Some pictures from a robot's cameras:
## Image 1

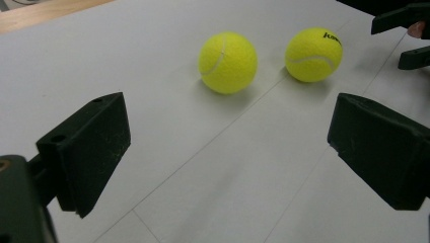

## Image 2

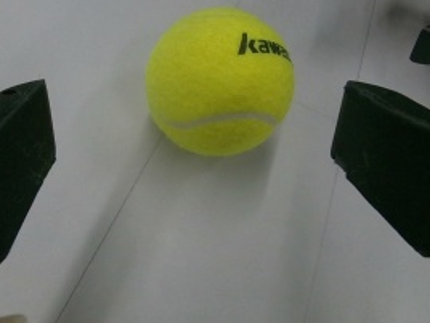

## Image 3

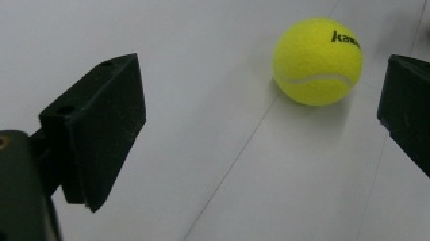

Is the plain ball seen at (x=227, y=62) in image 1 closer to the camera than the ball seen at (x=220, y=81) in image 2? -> No
